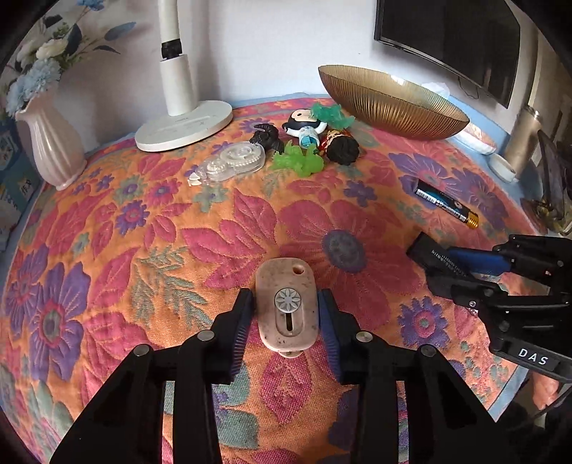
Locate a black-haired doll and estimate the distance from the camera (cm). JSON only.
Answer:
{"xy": [342, 147], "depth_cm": 19.5}

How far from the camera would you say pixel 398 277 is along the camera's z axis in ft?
0.444

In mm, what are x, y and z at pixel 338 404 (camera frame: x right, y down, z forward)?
(29, 86, 88)

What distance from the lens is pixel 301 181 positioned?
0.642 ft

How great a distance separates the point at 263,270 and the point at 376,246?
86mm

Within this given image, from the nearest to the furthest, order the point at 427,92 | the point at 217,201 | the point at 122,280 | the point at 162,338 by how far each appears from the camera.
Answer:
1. the point at 162,338
2. the point at 122,280
3. the point at 217,201
4. the point at 427,92

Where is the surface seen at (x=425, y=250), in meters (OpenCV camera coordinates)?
(0.104, 0.008, 0.136)

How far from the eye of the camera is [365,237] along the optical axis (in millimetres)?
156

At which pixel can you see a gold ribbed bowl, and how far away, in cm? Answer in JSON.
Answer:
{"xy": [392, 103], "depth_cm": 19.7}

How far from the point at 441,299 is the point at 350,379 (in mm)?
107

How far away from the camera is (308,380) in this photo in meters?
0.097

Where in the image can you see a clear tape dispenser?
[232, 162]

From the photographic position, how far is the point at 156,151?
235mm

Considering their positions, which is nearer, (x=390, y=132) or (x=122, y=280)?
(x=122, y=280)

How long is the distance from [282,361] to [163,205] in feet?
0.525

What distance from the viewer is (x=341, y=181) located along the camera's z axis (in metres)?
0.196

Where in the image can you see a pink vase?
[49,142]

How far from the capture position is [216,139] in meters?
0.247

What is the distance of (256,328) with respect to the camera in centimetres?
11.5

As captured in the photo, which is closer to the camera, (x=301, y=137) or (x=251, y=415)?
(x=251, y=415)

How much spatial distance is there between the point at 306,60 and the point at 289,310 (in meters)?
0.476

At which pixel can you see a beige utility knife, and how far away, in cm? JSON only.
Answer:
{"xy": [286, 306], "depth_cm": 11.1}

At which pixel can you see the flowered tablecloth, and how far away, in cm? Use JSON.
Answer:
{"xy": [125, 249], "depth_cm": 14.5}
